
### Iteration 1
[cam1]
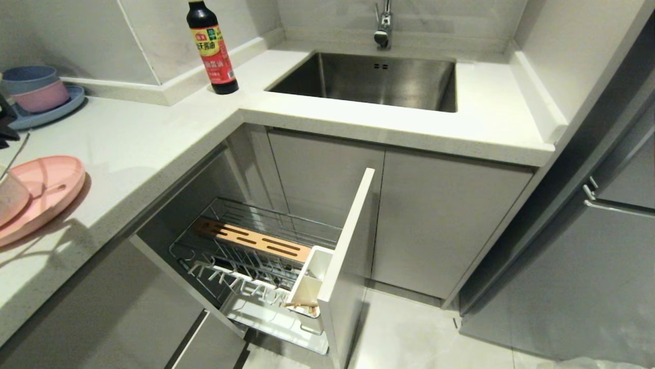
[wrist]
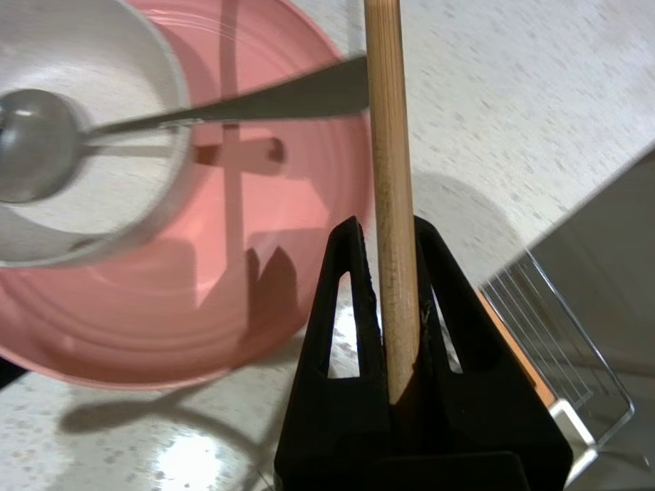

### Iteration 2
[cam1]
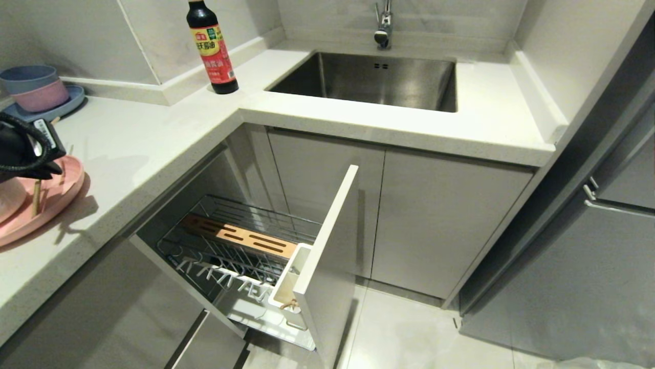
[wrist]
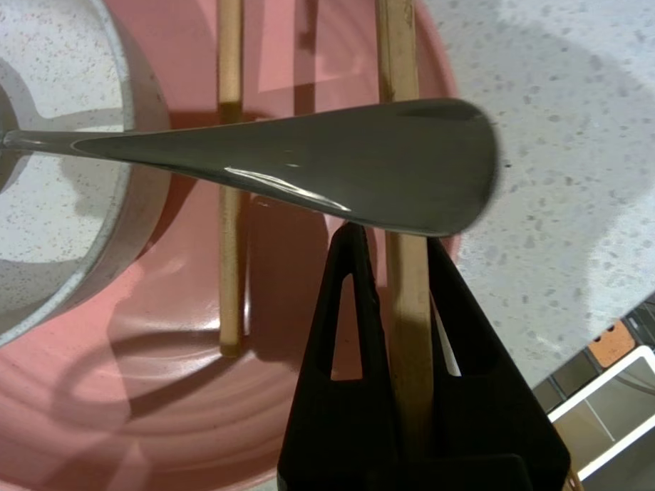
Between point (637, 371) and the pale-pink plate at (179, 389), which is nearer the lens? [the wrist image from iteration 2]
The pale-pink plate at (179, 389).
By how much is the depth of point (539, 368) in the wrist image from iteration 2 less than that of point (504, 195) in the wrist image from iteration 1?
0.052 metres.
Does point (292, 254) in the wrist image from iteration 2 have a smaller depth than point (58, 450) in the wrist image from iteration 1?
Yep.
